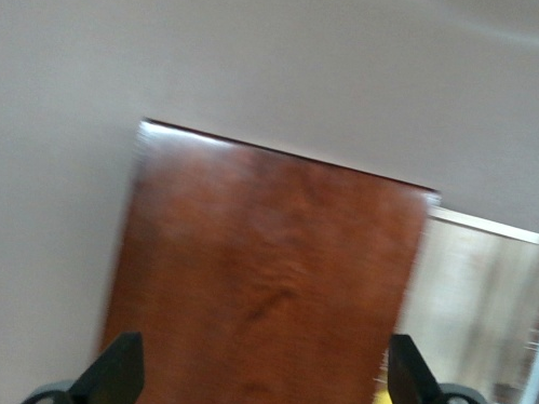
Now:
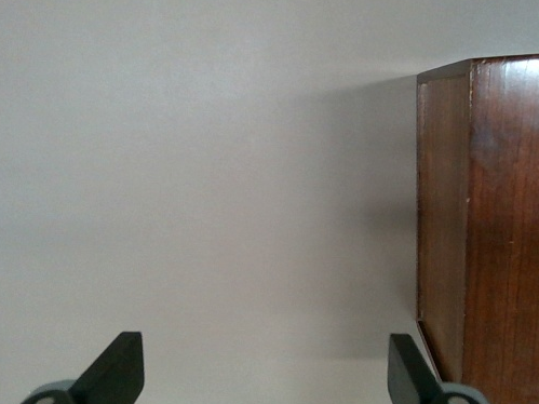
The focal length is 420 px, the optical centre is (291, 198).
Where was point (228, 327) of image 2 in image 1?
out of view
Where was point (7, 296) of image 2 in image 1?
out of view
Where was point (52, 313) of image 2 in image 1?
out of view
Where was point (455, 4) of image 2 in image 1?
[256, 88]
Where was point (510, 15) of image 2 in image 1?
[300, 111]
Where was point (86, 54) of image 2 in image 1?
out of view
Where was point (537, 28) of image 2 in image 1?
[320, 129]
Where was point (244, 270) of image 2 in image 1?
[12, 271]
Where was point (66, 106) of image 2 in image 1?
out of view
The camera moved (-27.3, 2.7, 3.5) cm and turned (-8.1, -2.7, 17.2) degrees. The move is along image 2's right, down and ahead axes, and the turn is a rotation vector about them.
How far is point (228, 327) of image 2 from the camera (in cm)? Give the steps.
In image 1: out of view, so can't triangulate
Estimated depth ~ 63.1 cm
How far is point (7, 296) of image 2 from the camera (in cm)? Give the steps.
In image 1: out of view, so can't triangulate
Estimated depth ~ 65.2 cm
